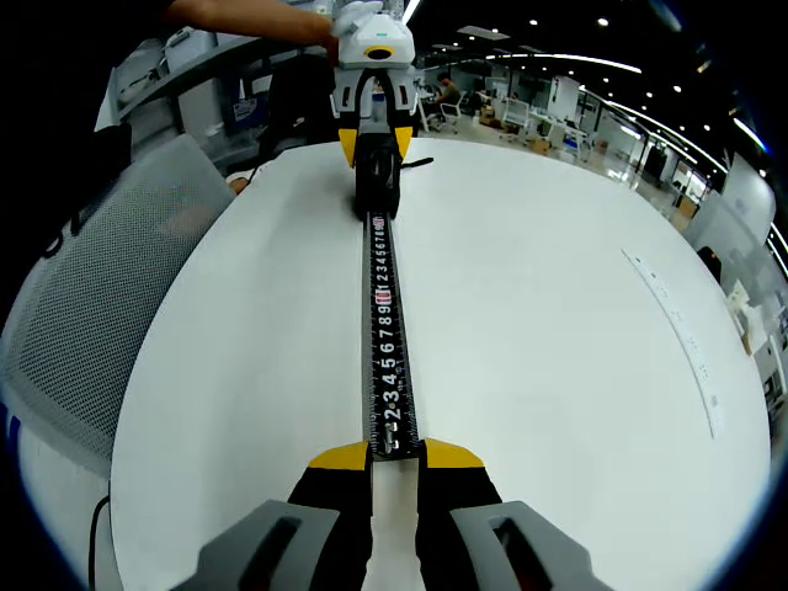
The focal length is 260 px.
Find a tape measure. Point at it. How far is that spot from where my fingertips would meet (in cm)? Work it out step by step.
Where the fingertips would meet: at (406, 433), depth ≈ 12.5 cm
Tape measure: at (392, 409), depth ≈ 12.6 cm
Forward = object depth − fingertip depth = 12.6 − 12.5 = 0.1 cm
Right of the fingertips ≈ -0.7 cm
Down from the fingertips ≈ -1.4 cm
Straight-line distance = √(forward² + right² + down²) = √(0.1² + (-0.7)² + (-1.4)²) = 1.6 cm
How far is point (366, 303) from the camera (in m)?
0.180
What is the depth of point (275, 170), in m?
0.400
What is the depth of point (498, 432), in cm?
13.3
